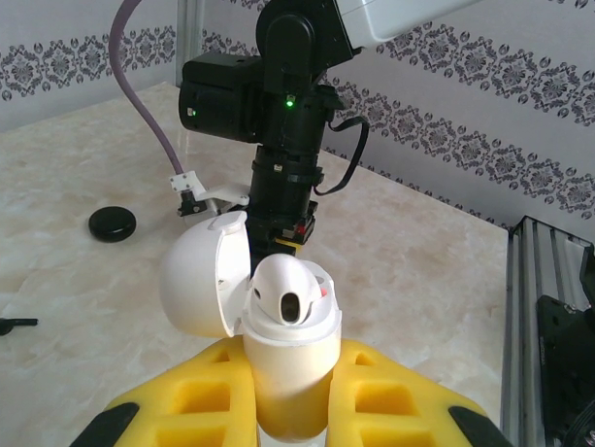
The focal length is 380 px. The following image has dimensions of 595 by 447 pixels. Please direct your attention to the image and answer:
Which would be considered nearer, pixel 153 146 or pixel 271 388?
pixel 271 388

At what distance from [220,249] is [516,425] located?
0.405 m

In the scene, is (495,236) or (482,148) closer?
(495,236)

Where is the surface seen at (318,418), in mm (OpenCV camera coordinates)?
(4, 40, 77)

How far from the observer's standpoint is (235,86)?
309mm

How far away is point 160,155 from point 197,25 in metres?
0.356

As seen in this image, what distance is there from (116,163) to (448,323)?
1.570 feet

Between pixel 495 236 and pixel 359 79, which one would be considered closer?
pixel 495 236

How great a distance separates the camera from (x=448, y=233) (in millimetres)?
578

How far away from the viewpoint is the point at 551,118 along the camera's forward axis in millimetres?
586

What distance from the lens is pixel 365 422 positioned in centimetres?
5.8

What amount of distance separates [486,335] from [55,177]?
0.557 meters

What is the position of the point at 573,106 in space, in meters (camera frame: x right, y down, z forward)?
(0.408, -0.173, 0.567)

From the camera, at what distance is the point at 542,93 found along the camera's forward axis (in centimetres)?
57.6

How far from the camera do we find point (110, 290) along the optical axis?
368mm

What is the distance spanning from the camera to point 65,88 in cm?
60.3

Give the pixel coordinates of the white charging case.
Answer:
(286, 318)

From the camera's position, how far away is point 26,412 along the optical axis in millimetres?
271
